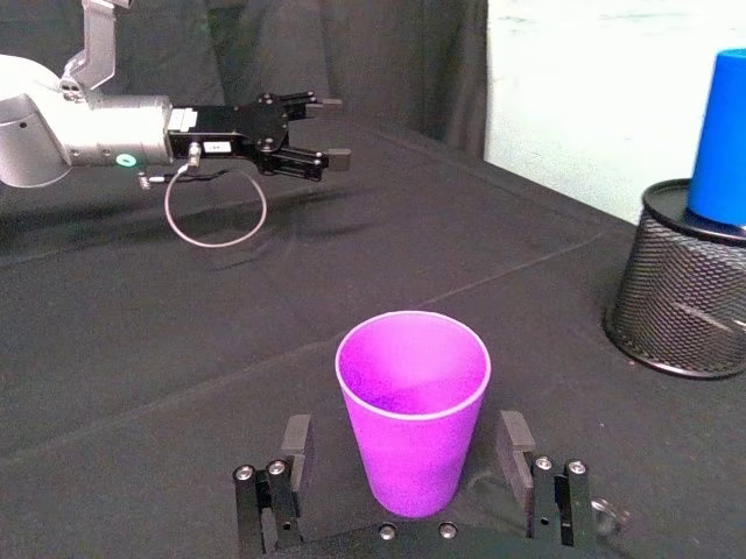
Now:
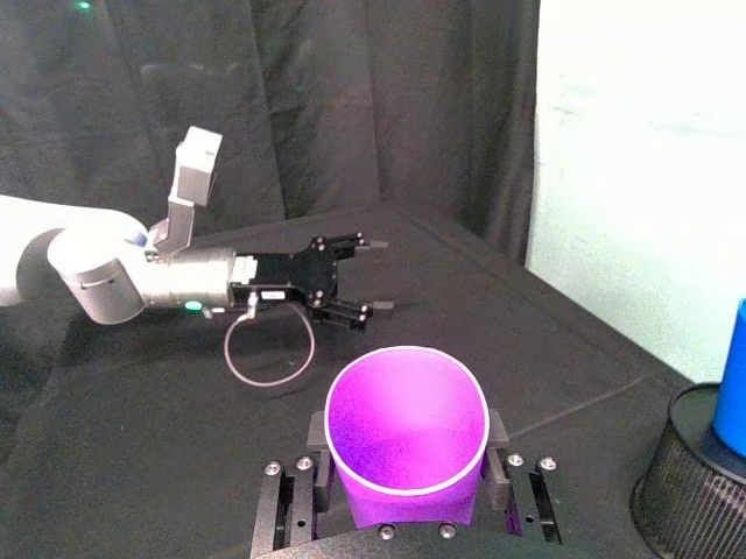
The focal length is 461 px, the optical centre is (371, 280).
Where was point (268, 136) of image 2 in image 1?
[207, 38]
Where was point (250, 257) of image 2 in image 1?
[188, 109]
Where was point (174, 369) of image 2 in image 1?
[110, 253]
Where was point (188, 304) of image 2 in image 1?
[120, 158]
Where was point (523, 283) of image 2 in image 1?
[483, 170]
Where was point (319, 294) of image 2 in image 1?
[269, 140]
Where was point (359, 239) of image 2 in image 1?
[310, 97]
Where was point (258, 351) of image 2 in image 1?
[205, 233]
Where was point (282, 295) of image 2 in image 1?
[228, 146]
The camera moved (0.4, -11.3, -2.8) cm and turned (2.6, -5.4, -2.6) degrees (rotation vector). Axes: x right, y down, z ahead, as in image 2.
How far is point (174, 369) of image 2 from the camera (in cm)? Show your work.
Same point in image 1: (110, 253)
Lens distortion: small
With the camera's turn undone = (110, 253) rotated by (-2.6, 5.4, 2.6) degrees = (166, 264)
Parallax in y = 264 - 369 = -105 px
Pixels from centre = 264 - 280 = -16 px
Depth = (focal length * move down - pixels from centre * move ahead) / parallax = (461 * (-11.3) - (-16) * (-2.8)) / (-105) = (-5209.3 - 44.8) / (-105) = -5254.1 / (-105) = 50.0 cm
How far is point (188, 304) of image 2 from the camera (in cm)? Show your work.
Same point in image 1: (120, 158)
Lens distortion: small
With the camera's turn undone = (120, 158) rotated by (-2.6, 5.4, 2.6) degrees = (181, 175)
Parallax in y = 175 - 304 = -129 px
Pixels from centre = 175 - 280 = -105 px
Depth = (focal length * move down - pixels from centre * move ahead) / parallax = (461 * (-11.3) - (-105) * (-2.8)) / (-129) = (-5209.3 - 294) / (-129) = -5503.3 / (-129) = 42.7 cm
